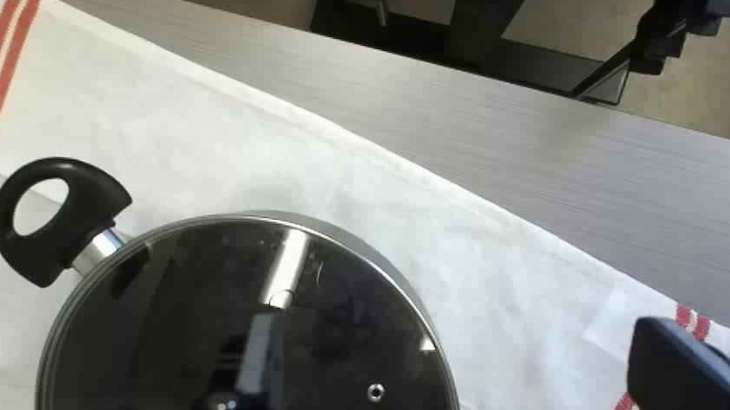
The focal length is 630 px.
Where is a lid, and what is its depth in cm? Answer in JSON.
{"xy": [223, 270], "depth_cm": 34.7}
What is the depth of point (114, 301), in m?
0.36
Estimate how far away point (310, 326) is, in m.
0.33
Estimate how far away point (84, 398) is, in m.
0.36
